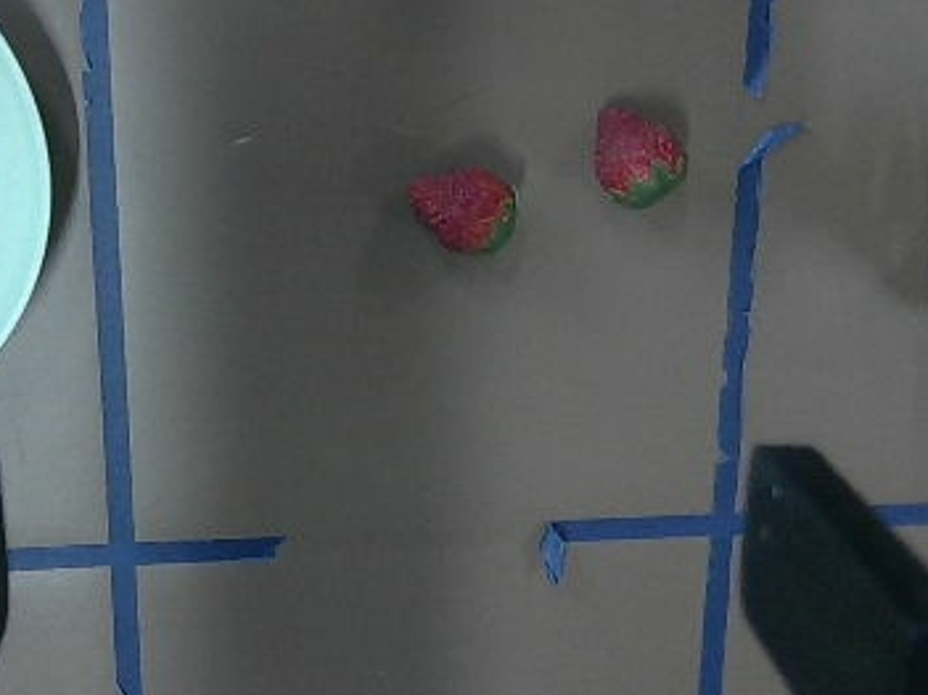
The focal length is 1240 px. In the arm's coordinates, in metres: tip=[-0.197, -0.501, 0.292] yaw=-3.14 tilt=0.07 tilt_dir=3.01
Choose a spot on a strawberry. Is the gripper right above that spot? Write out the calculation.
Strawberry: at (464, 204)
Where the gripper would land: (276, 115)
Error right in the picture ~ 0.063 m
Error up in the picture ~ -0.028 m
Picture right, in the arm's axes = (cos(yaw), sin(yaw)) = (cos(-3.14), sin(-3.14)) = (-1.000, -0.002)
Picture up, in the arm's axes = (-sin(yaw), cos(yaw)) = (0.002, -1.000)
Move = error right * picture right + error up * picture up = 0.063 * (-1.000, -0.002) + (-0.028) * (0.002, -1.000) = (-0.063, 0.028) m
Goal = tip + move = (-0.197, -0.501) + (-0.063, 0.028) = (-0.260, -0.473) m
Length of the move = sqrt((-0.063)**2 + 0.028**2) = 0.069 m
Lined up (within 0.02 m)? 0.069 >= 0.02, so no
